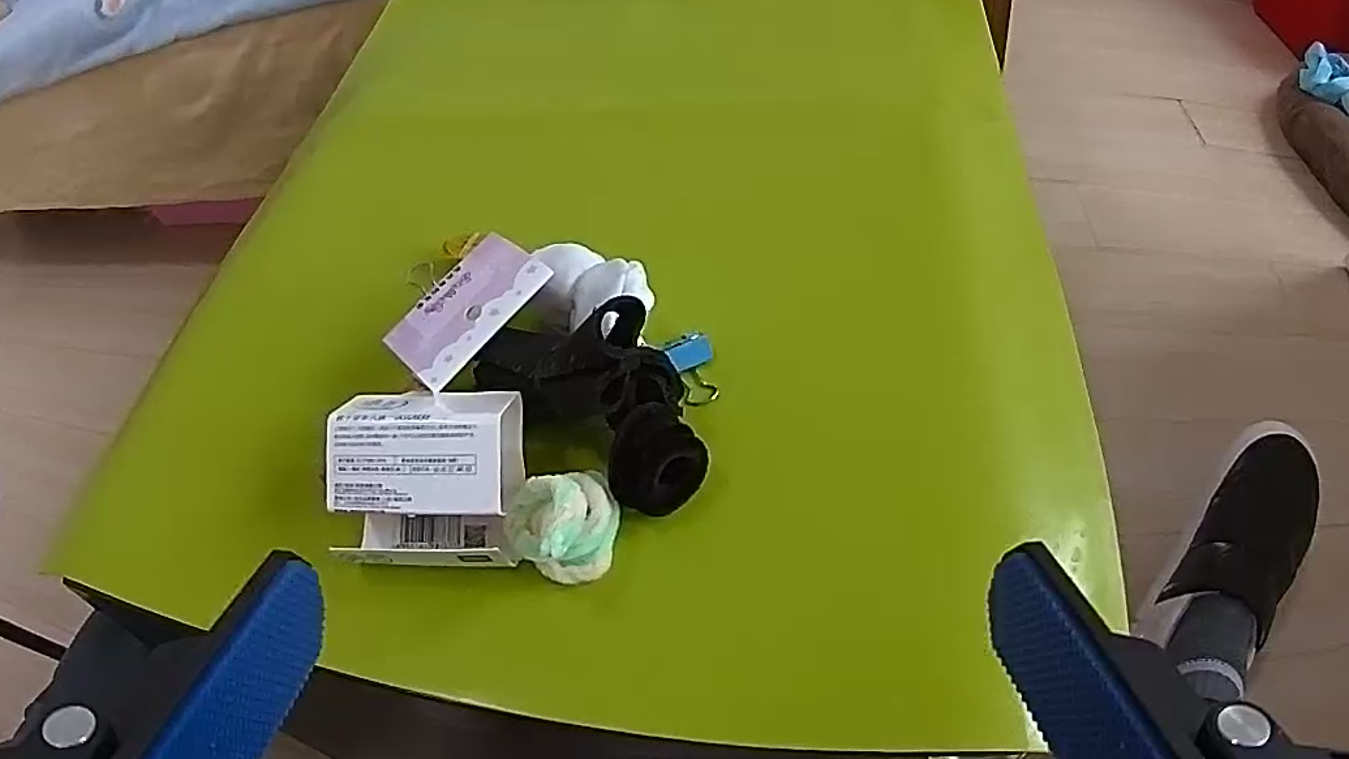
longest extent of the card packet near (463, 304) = 6 cm
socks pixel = (600, 389)
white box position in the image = (424, 474)
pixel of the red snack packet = red snack packet not visible
